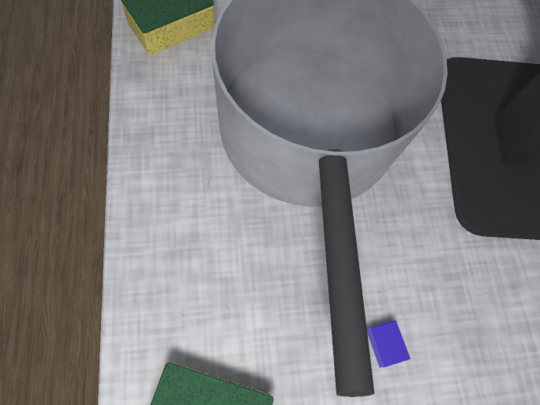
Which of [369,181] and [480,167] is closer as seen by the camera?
[369,181]

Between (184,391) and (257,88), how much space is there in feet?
1.028

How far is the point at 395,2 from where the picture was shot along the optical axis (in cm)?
40.4

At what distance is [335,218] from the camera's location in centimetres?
29.7

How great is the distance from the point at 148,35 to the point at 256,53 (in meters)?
0.116

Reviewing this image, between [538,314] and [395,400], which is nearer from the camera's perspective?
[395,400]

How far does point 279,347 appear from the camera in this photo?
0.381 meters

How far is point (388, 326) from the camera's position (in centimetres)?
37.9

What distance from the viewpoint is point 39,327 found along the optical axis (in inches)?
43.62

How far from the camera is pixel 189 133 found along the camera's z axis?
0.454 meters

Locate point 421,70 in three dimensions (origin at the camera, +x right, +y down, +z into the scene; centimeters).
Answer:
(14.3, -12.4, 40.7)

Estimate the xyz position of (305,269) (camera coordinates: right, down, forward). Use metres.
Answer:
(0.033, 0.064, 0.409)

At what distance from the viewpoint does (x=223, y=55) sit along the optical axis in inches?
16.07

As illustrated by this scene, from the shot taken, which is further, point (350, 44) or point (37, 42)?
point (37, 42)

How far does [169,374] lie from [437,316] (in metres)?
0.247

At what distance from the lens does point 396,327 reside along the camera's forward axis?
0.379 meters

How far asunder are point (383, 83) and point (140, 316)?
1.146 ft
